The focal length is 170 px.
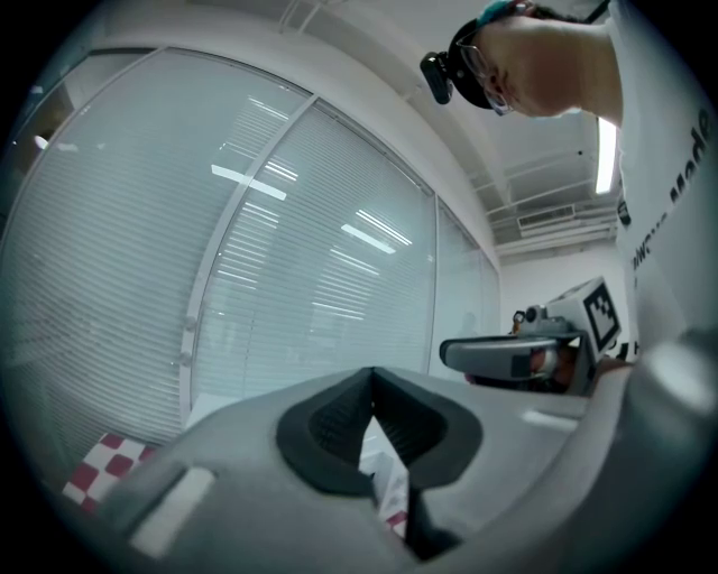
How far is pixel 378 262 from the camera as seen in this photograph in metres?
0.826

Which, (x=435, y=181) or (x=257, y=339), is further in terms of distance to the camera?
(x=435, y=181)

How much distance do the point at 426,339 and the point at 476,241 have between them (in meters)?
1.598

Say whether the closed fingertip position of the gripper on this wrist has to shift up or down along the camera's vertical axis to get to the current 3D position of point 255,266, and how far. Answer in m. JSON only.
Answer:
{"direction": "up", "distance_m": 0.118}

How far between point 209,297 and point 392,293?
2.497 feet

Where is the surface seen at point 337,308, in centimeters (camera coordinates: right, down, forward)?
(-9.6, 8.9, 65.9)

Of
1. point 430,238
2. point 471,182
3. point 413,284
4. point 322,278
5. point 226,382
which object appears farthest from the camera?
point 471,182

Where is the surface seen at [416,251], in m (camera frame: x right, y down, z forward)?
(0.354, -0.222, 1.042)

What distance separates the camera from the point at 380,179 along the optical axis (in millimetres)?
919

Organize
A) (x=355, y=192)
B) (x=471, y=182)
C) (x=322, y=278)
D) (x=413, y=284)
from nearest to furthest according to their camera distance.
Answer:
(x=322, y=278) < (x=355, y=192) < (x=413, y=284) < (x=471, y=182)

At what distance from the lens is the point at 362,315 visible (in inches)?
28.87

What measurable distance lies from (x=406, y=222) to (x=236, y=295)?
98.0cm

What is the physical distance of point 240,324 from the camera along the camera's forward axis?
1.457 ft

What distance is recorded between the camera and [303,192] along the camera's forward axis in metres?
0.615

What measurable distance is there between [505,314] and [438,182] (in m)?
2.548

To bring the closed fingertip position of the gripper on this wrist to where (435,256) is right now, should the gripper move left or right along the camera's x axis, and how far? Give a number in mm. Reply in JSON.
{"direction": "right", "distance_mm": 542}

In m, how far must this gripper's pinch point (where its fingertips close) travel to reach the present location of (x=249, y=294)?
0.508

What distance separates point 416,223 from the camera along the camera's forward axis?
3.571ft

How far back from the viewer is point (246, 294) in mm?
464

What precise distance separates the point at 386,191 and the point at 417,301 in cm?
69.3

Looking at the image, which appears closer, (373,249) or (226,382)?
(226,382)

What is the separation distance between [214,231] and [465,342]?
64.1 centimetres

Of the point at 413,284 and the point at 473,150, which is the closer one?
the point at 413,284

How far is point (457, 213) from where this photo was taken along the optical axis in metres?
1.579

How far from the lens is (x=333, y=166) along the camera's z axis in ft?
2.358

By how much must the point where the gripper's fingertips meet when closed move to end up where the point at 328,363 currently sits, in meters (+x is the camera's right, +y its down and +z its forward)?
(-0.135, 0.243, 0.496)

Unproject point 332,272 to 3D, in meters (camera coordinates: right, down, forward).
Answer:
(-0.114, -0.053, 0.664)
